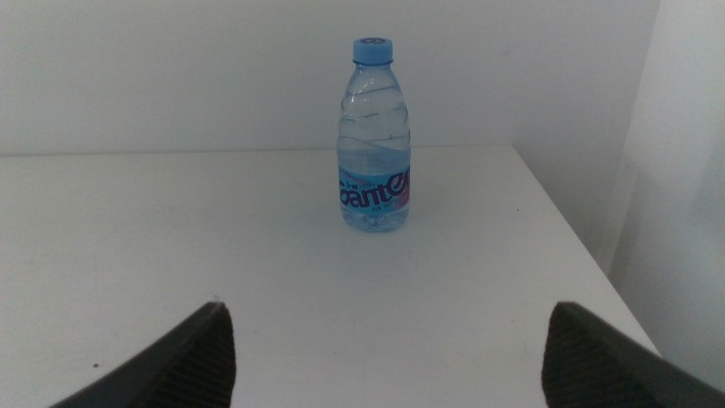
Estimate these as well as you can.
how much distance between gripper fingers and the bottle about 311 mm
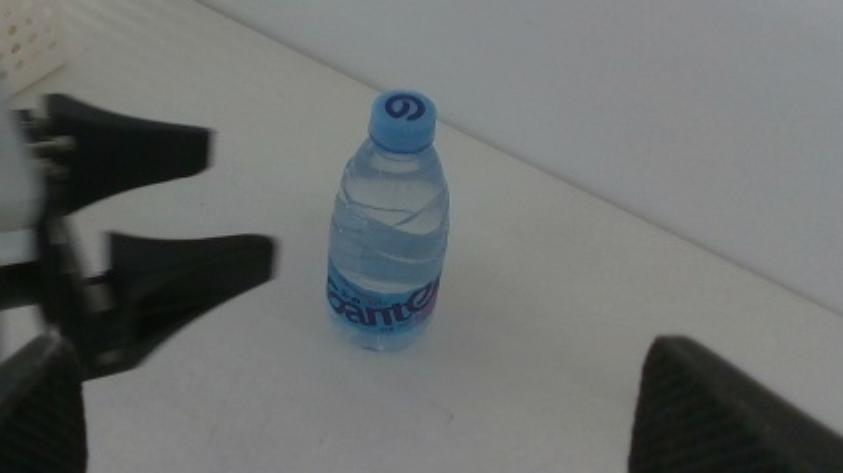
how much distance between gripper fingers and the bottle about 333 mm
